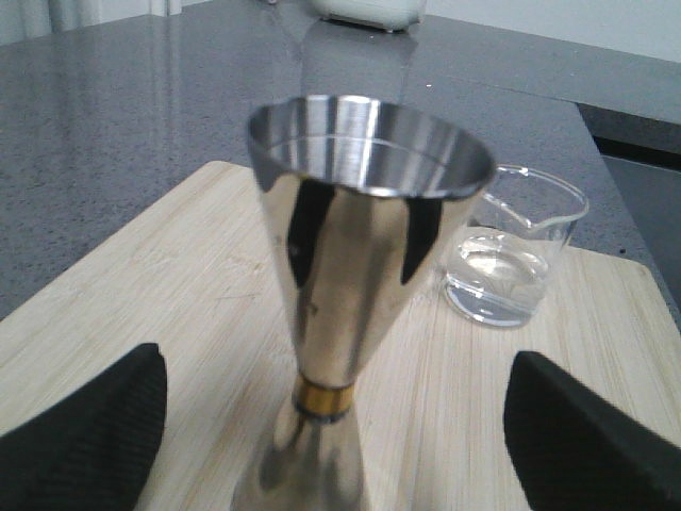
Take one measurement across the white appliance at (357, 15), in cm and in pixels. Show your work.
Physical size: about 18.5 cm
Edge pixels: (321, 15), (422, 15)
Apparent size = 422 - 321 = 101 px
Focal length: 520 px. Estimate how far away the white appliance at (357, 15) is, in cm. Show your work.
Distance from the camera = focal length * physical size / apparent size = 520 * 18.5 / 101 = 95.2 cm
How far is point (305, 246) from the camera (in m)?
0.088
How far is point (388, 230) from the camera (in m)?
0.082
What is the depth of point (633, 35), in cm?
117.2
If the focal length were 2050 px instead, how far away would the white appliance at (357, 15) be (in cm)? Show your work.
Distance from the camera = focal length * physical size / apparent size = 2050 * 18.5 / 101 = 375.5 cm
